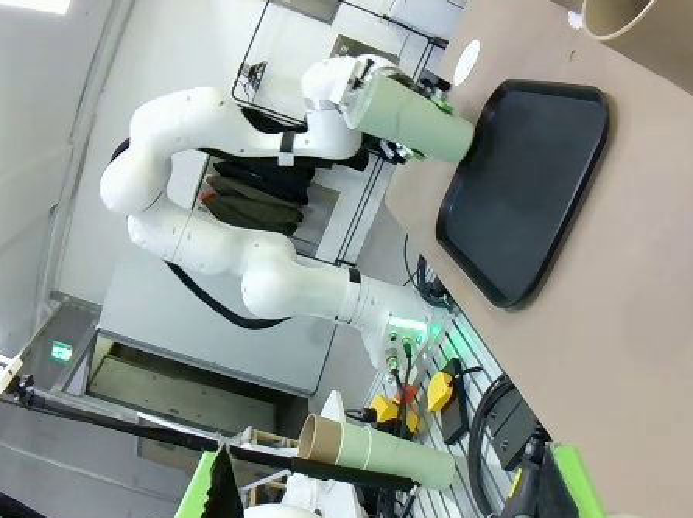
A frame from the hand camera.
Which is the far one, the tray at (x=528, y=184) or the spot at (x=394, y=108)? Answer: spot at (x=394, y=108)
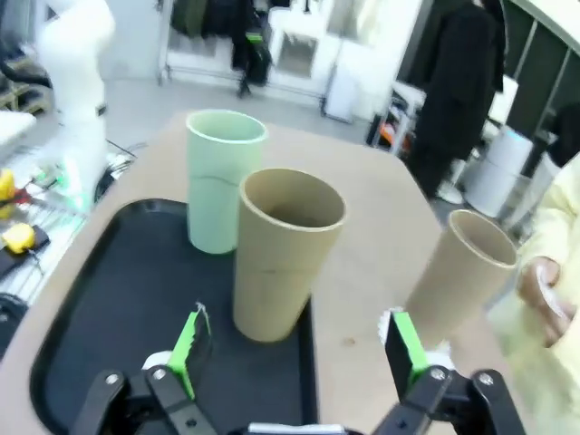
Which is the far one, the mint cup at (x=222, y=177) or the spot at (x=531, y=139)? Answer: spot at (x=531, y=139)
